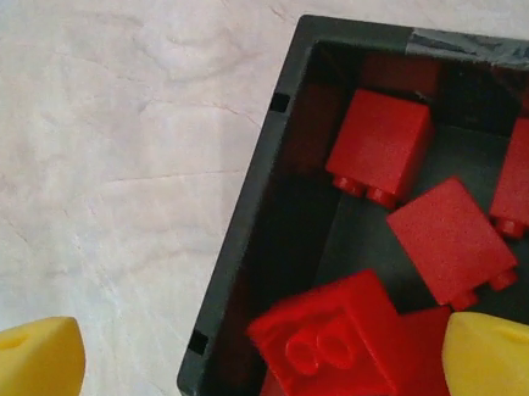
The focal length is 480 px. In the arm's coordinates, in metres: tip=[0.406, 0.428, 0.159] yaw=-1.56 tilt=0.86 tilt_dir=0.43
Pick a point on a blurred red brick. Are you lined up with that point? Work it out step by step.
Blurred red brick: at (327, 342)
Going straight down, the gripper lands at: (346, 328)
Error right in the picture ≈ -0.008 m
Error up in the picture ≈ -0.005 m
Picture right, in the arm's axes = (cos(yaw), sin(yaw)) = (cos(-1.56), sin(-1.56)) = (0.011, -1.000)
Picture up, in the arm's axes = (-sin(yaw), cos(yaw)) = (1.000, 0.011)
Move = error right * picture right + error up * picture up = -0.008 * (0.011, -1.000) + (-0.005) * (1.000, 0.011) = (-0.005, 0.008) m
Target = tip + move = (0.406, 0.428) + (-0.005, 0.008) = (0.401, 0.436) m
Distance to move = sqrt((-0.005)^2 + 0.008^2) = 0.009 m
Lined up (within 0.02 m)? 0.009 < 0.02, so yes
